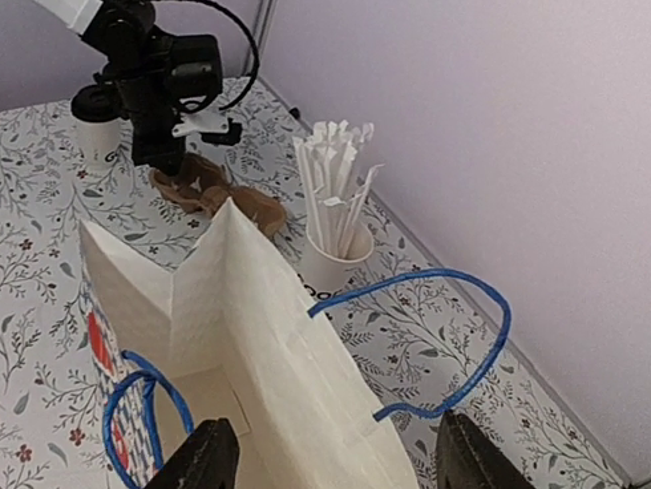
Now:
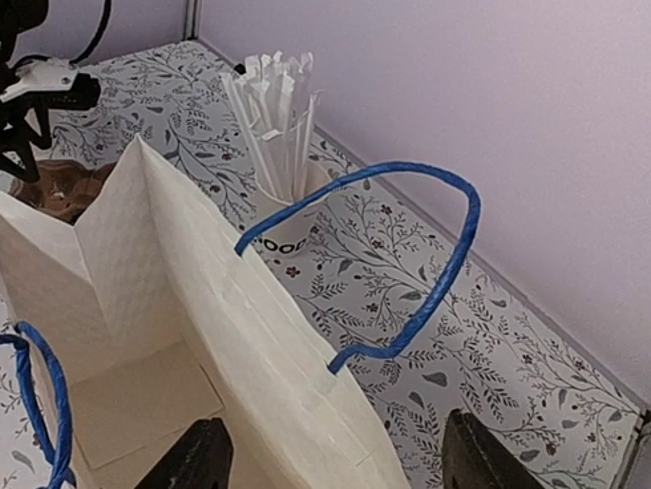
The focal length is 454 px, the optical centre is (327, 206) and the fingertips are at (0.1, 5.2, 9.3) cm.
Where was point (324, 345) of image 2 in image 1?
[374, 399]
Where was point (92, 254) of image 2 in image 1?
[177, 294]
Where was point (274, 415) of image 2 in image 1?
[312, 446]
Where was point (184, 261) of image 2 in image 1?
[251, 308]
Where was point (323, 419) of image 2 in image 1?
[359, 455]
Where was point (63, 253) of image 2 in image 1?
[153, 290]
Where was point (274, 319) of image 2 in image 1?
[332, 372]
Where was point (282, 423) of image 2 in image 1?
[318, 453]
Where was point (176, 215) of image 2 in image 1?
[252, 271]
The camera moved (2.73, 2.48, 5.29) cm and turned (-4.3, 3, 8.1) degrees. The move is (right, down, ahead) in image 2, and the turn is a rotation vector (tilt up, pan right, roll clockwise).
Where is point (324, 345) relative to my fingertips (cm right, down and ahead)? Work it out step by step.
Match in image 1: (374, 399)
Lens distortion: too large to triangulate
Estimated depth ≈ 18.8 cm
Right of the camera ≈ -0.1 cm
Down from the camera ≈ 6.0 cm
Offset = (right, down, depth) - fingertips = (-0.1, 6.0, 18.8) - (0.1, 5.2, 9.3) = (-0.2, 0.8, 9.5) cm
Between the fingers? no
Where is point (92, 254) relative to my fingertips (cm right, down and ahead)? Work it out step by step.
Match in image 1: (177, 294)
Lens distortion: too large to triangulate
Estimated depth ≈ 24.5 cm
Right of the camera ≈ -14.1 cm
Down from the camera ≈ 2.8 cm
Offset = (right, down, depth) - fingertips = (-14.1, 2.8, 24.5) - (0.1, 5.2, 9.3) = (-14.2, -2.4, 15.2) cm
Between the fingers? no
